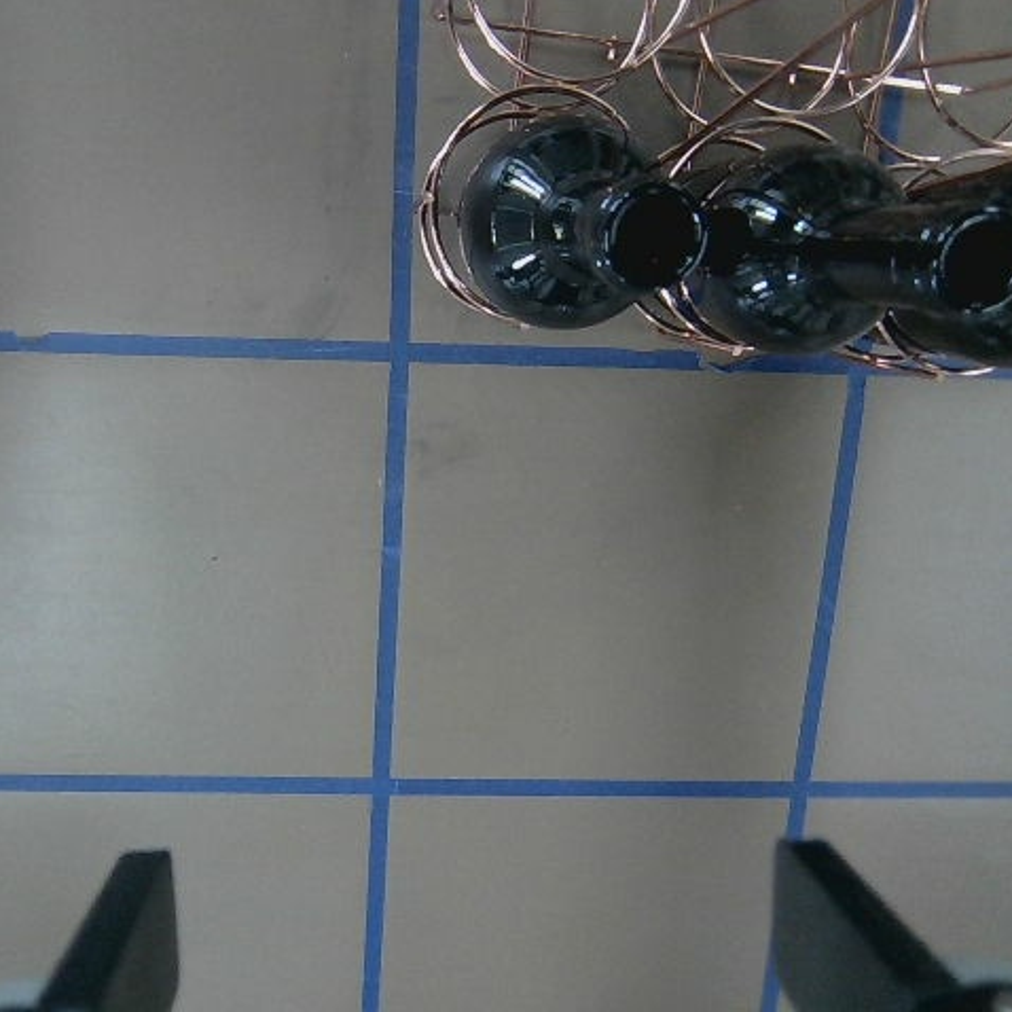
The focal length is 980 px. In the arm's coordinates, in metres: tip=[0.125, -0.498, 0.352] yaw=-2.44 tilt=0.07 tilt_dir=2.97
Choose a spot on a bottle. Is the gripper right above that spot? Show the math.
Bottle: at (570, 227)
Spot straight below the gripper: (390, 511)
Gap right in the image ≈ 0.052 m
Gap up in the image ≈ 0.117 m
Image right, in the arm's axes = (cos(yaw), sin(yaw)) = (cos(-2.44), sin(-2.44)) = (-0.764, -0.645)
Image up, in the arm's axes = (-sin(yaw), cos(yaw)) = (0.645, -0.764)
Move = gap right × image right + gap up × image up = 0.052 × (-0.764, -0.645) + 0.117 × (0.645, -0.764) = (0.036, -0.123) m
Goal = tip + move = (0.125, -0.498) + (0.036, -0.123) = (0.161, -0.621) m
Distance to move = √(0.036² + (-0.123)²) = 0.128 m
Lined up (within 0.02 m)? 0.128 ≥ 0.02, so no
